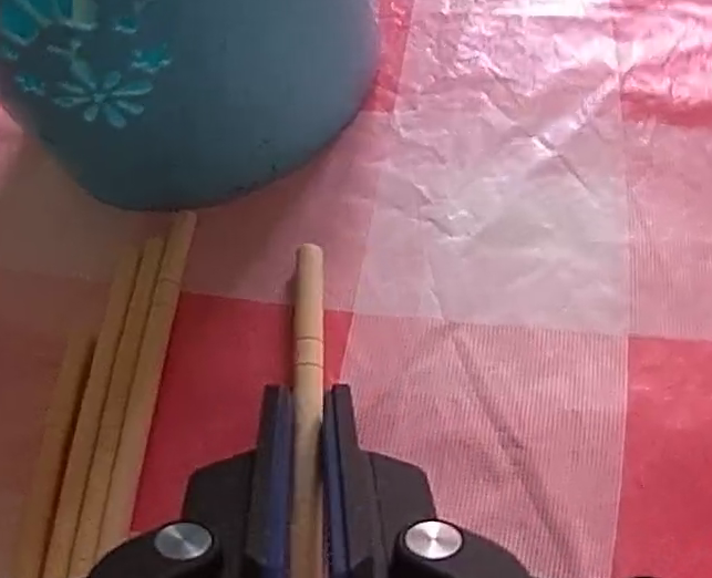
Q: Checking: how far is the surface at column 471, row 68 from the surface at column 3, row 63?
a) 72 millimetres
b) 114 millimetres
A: b
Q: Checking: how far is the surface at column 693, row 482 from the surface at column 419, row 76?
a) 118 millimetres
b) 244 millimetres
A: a
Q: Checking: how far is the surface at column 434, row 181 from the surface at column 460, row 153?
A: 10 millimetres
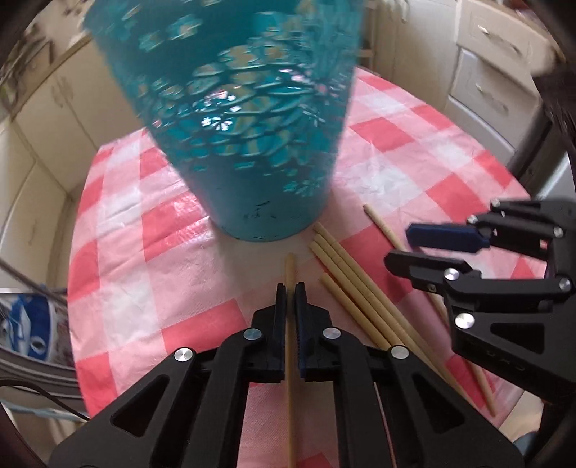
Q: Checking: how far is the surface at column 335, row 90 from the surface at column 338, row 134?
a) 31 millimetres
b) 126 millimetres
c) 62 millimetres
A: a
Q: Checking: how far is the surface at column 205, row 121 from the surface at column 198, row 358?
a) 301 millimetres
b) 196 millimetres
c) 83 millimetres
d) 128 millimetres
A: c
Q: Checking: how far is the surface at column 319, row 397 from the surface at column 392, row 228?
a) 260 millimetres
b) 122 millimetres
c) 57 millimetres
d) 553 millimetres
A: b
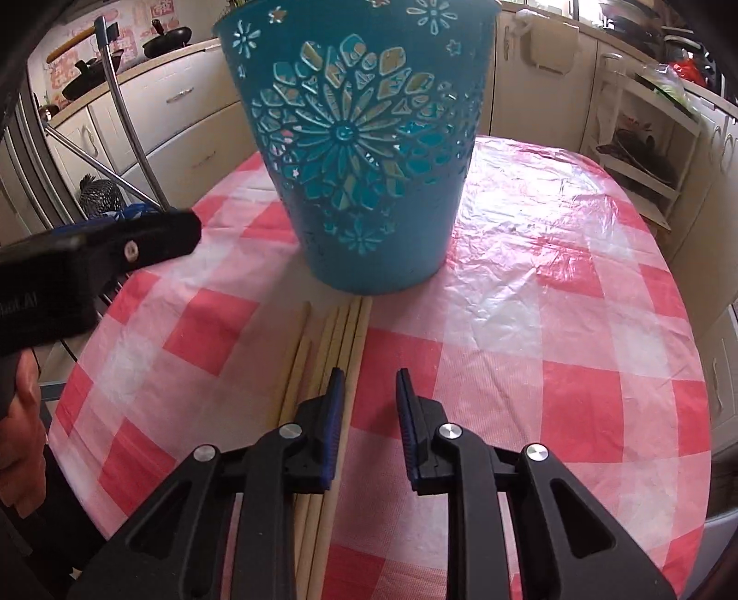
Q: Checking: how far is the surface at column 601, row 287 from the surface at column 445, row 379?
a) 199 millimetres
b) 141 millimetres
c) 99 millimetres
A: b
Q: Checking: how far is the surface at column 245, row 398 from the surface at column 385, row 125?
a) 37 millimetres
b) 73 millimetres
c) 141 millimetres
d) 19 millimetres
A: c
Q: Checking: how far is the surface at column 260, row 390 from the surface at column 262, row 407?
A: 10 millimetres
